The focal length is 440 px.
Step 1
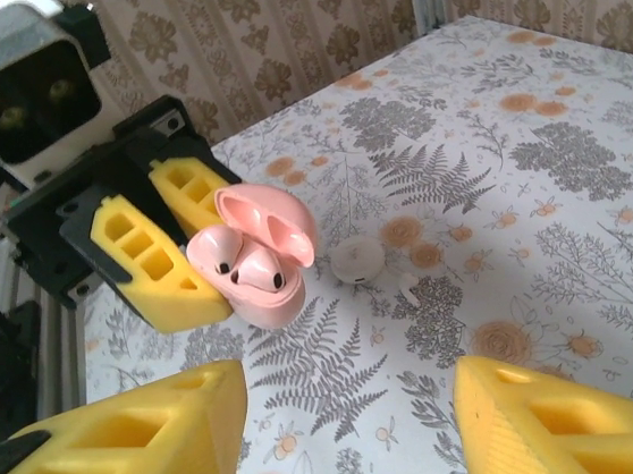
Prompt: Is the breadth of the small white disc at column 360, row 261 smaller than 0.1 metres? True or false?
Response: true

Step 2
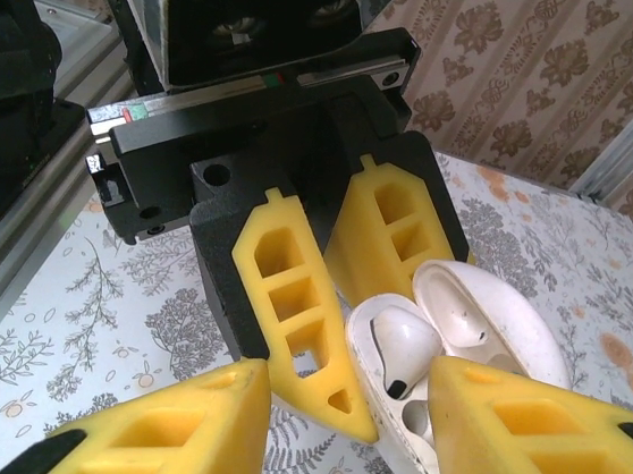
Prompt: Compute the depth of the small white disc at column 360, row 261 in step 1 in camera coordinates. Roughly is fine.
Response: 0.39 metres

